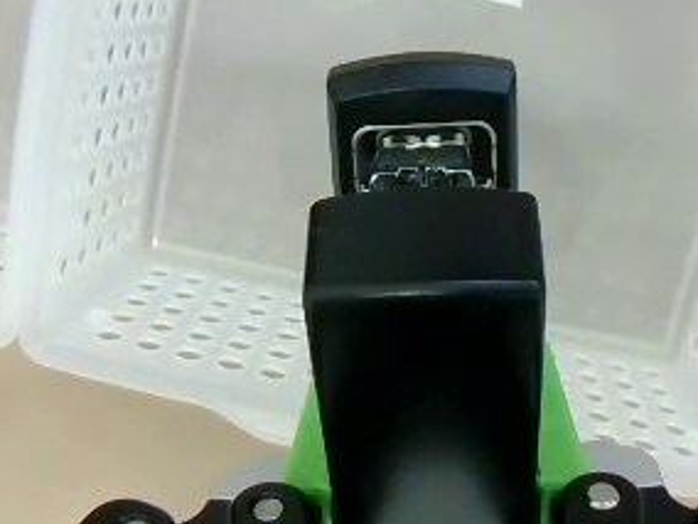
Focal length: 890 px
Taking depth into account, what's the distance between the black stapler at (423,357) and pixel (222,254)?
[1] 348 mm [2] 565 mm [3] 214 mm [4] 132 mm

3

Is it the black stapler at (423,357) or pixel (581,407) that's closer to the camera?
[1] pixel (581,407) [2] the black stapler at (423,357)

2

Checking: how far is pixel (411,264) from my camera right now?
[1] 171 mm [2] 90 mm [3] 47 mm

2

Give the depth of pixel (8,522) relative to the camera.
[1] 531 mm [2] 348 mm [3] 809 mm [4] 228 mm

2

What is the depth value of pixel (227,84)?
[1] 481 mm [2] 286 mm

2

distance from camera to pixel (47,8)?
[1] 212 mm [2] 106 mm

1

